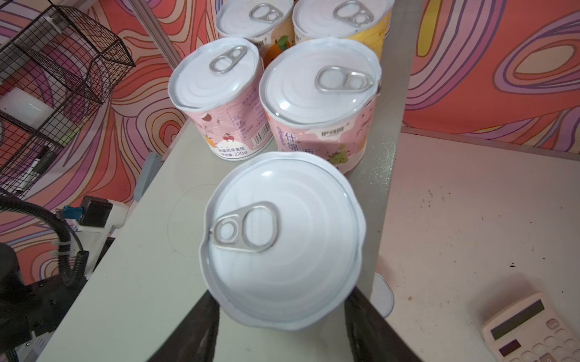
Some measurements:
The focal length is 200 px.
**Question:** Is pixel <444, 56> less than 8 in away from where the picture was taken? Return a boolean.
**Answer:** False

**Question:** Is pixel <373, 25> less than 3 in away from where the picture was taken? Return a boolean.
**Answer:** False

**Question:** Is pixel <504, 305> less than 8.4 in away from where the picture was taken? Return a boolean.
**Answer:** False

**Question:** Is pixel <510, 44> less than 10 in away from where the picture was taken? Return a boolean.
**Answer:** False

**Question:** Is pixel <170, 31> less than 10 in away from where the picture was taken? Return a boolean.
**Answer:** False

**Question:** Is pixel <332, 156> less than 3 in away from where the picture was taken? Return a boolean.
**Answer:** False

